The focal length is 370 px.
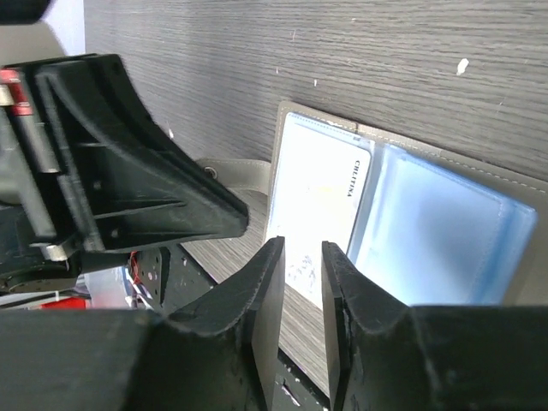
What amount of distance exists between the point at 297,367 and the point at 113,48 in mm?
425

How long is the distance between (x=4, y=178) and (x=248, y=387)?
7.52 inches

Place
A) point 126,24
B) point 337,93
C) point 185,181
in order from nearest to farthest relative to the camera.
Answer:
point 337,93 → point 185,181 → point 126,24

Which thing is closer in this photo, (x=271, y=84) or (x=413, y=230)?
(x=413, y=230)

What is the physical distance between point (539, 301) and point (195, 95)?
0.27 m

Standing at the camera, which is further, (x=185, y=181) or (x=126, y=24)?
(x=126, y=24)

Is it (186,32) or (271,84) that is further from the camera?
(186,32)

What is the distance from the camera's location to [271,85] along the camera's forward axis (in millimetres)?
227

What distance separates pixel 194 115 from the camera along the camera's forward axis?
1.023ft

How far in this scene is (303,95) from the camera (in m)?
0.20

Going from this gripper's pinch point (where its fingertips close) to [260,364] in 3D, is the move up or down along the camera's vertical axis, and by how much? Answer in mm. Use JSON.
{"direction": "down", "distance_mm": 24}

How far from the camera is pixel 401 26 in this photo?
0.497 feet

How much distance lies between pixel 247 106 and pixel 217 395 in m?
0.21

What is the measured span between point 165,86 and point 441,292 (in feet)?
1.01

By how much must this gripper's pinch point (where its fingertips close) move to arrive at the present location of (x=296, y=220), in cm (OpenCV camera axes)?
(0.2, -0.9, 5.3)

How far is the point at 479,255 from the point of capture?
0.416 ft

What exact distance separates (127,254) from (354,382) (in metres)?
0.43

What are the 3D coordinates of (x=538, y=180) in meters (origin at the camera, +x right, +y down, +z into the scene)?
(0.089, -0.009, 0.116)

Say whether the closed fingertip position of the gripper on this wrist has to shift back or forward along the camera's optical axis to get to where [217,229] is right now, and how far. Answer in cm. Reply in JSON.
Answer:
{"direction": "forward", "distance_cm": 6.6}

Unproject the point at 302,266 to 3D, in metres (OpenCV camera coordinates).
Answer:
(0.016, 0.034, 0.204)

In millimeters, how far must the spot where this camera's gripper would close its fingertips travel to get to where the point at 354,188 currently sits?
42

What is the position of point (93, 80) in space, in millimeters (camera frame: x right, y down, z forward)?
(-89, -62, 191)

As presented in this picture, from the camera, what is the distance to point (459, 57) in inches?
5.26

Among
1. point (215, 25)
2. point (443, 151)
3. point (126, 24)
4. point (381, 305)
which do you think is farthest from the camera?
point (126, 24)

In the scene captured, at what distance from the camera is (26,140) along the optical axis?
0.19 meters

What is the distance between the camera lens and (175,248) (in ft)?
1.25

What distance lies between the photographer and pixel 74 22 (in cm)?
59.2
